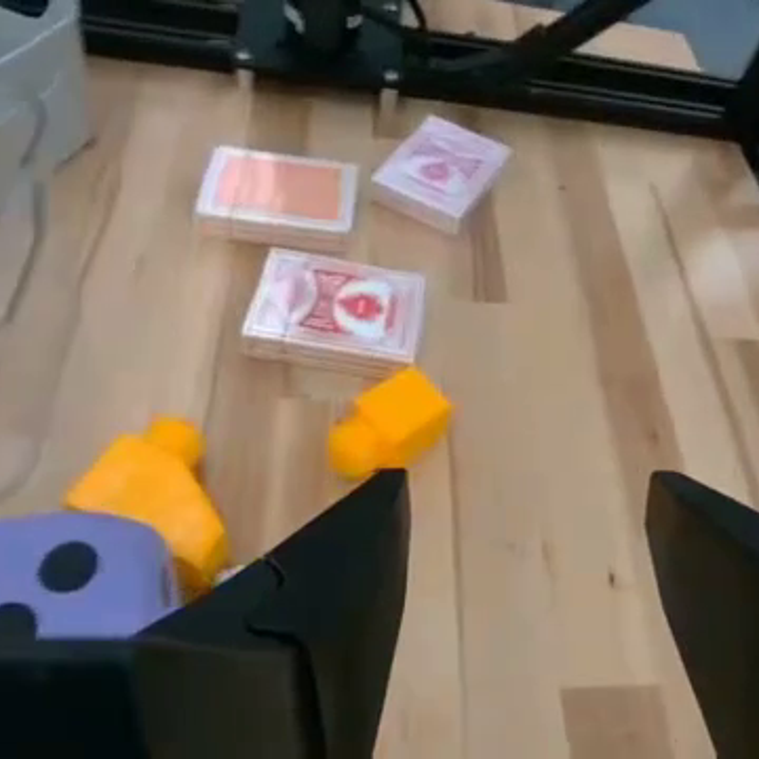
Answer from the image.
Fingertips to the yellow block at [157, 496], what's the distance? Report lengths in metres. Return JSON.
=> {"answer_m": 0.224}
